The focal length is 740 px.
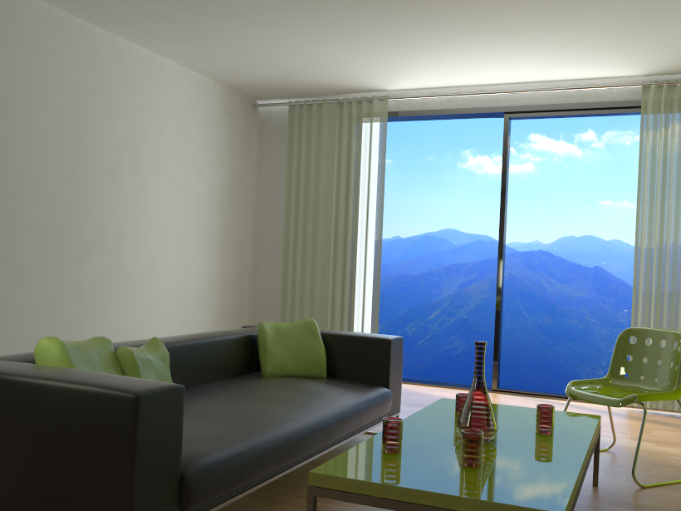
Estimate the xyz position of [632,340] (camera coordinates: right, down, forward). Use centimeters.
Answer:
(232, 67, 585)

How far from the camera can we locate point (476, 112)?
650 cm

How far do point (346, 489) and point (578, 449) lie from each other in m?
1.07

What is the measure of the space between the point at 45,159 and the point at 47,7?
3.21 feet

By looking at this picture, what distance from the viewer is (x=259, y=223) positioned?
7.32 meters

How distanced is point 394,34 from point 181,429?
11.6 feet

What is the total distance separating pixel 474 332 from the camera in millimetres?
12507

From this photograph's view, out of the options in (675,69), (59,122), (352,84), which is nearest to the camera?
(59,122)

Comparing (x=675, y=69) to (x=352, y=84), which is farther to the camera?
(x=352, y=84)

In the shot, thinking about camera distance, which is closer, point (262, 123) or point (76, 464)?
point (76, 464)

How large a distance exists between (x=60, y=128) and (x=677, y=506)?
422 cm

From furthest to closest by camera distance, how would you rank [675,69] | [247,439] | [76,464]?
[675,69] > [247,439] > [76,464]

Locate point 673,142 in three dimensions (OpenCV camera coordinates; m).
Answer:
(2.59, -0.88, 5.77)

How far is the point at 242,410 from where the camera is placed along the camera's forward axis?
323 cm

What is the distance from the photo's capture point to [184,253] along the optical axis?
6.23 metres

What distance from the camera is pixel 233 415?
10.2ft

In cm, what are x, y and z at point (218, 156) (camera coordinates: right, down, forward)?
(-110, -89, 666)

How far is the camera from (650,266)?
582 cm

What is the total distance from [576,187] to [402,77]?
22.3ft

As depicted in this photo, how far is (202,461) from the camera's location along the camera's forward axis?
8.14ft

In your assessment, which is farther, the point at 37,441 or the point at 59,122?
the point at 59,122

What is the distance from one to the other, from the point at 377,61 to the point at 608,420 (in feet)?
10.5

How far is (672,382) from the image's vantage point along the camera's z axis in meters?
3.93
